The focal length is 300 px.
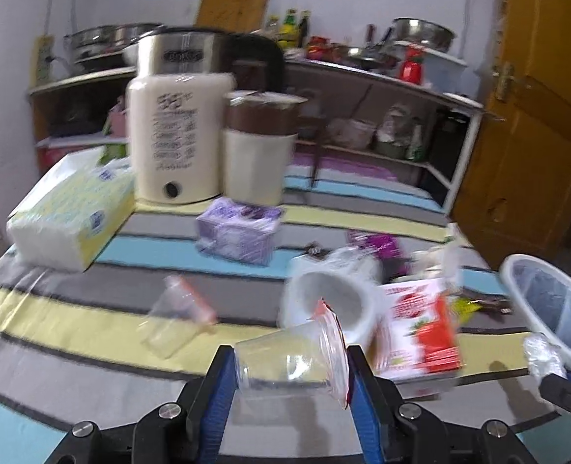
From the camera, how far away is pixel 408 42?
98.0cm

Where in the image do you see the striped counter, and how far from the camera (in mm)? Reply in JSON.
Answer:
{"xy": [49, 323], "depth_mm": 177}

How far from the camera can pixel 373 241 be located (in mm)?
268

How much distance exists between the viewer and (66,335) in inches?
6.80

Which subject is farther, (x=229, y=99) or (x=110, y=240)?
(x=229, y=99)

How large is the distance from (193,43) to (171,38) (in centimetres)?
2.8

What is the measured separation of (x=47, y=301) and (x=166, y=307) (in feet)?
0.38

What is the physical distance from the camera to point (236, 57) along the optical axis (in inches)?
13.43

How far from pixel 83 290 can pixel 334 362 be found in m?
0.22

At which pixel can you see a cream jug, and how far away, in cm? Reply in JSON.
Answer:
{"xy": [177, 136], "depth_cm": 32.4}

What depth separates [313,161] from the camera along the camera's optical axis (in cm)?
37.1

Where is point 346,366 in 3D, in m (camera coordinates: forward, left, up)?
(0.100, -0.022, -0.048)

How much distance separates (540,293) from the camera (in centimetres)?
38.0

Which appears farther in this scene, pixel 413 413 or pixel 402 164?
pixel 402 164

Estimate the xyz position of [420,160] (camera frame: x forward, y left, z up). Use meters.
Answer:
(1.280, -0.618, 0.345)

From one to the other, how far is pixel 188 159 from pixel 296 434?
308mm

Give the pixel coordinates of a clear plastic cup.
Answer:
(291, 362)

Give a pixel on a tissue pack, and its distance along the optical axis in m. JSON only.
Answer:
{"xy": [69, 211], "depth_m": 0.225}

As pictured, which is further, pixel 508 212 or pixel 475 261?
pixel 508 212

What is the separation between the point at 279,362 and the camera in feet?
0.39

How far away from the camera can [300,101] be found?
1.072 ft
